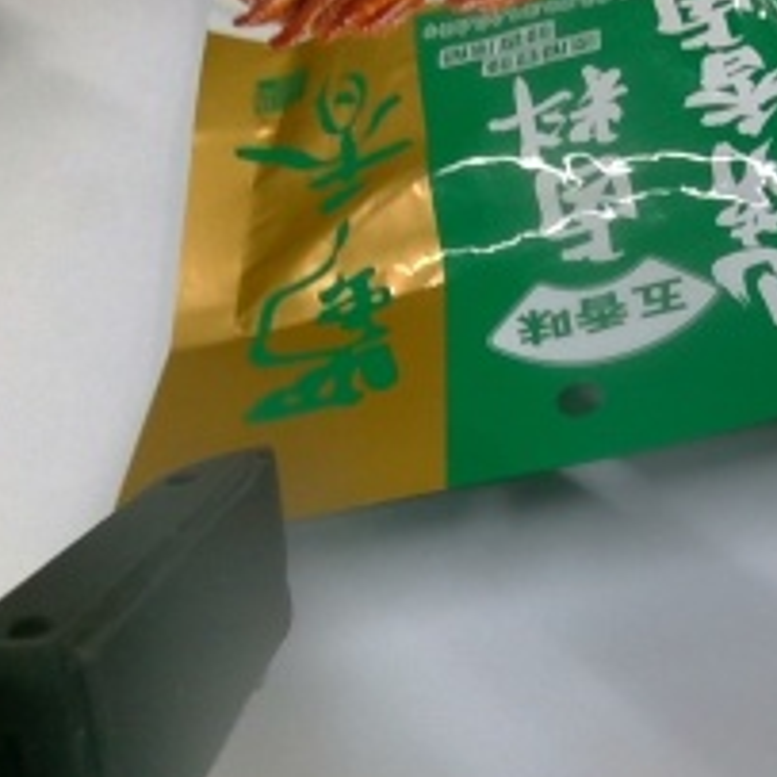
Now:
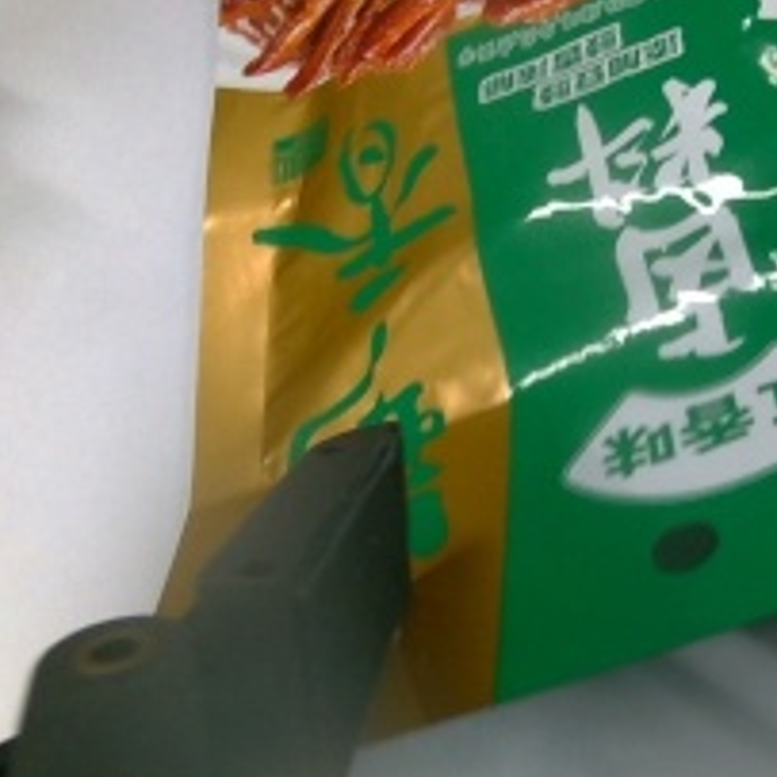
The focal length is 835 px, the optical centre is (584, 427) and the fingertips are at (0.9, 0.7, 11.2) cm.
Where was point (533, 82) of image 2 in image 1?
[483, 56]
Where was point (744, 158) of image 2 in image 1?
[636, 126]
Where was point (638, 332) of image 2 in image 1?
[547, 241]
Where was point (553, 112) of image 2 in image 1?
[496, 80]
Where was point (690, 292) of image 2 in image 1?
[588, 215]
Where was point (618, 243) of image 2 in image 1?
[537, 176]
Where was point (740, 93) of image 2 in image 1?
[638, 81]
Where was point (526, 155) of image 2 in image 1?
[472, 108]
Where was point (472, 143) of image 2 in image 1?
[430, 96]
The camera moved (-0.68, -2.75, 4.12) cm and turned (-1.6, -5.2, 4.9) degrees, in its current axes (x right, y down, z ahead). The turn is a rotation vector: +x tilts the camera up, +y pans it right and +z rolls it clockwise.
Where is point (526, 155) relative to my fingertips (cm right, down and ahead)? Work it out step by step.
Same point in image 1: (472, 108)
Lens distortion: small
Without the rotation = (472, 108) rotated by (1.6, 5.2, -4.9) degrees = (520, 92)
Disparity in y = 92 - 155 = -63 px
Pixels from centre = 92 - 427 = -335 px
Depth = (focal length × move down - pixels from centre × move ahead) / disparity = (835 × (-2.75) - (-335) × 4.12) / (-63) = (-2296.25 - (-1380.2)) / (-63) = -916.05 / (-63) = 14.5 cm
Right of the camera = (x - centre x) × depth / focal length = (526 - 584) × 14.5 / 835 = -1.0 cm
Down from the camera = (y - centre y) × depth / focal length = (155 - 427) × 14.5 / 835 = -4.7 cm
Offset = (right, down, depth) - fingertips = (-1.0, -4.7, 14.5) - (0.9, 0.7, 11.2) = (-1.9, -5.4, 3.3) cm
If I closed now, would that point be between the fingertips? no
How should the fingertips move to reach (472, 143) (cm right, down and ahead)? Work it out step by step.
Same point in image 1: (430, 96)
Lens distortion: small
Without the rotation = (430, 96) rotated by (1.6, 5.2, -4.9) degrees = (477, 85)
Disparity in y = 85 - 143 = -58 px
Pixels from centre = 85 - 427 = -342 px
Depth = (focal length × move down - pixels from centre × move ahead) / disparity = (835 × (-2.75) - (-342) × 4.12) / (-58) = (-2296.25 - (-1409.04)) / (-58) = -887.21 / (-58) = 15.3 cm
Right of the camera = (x - centre x) × depth / focal length = (472 - 584) × 15.3 / 835 = -2.1 cm
Down from the camera = (y - centre y) × depth / focal length = (143 - 427) × 15.3 / 835 = -5.2 cm
Offset = (right, down, depth) - fingertips = (-2.1, -5.2, 15.3) - (0.9, 0.7, 11.2) = (-3.0, -5.9, 4.1) cm
If I closed now, would that point be between the fingertips? no
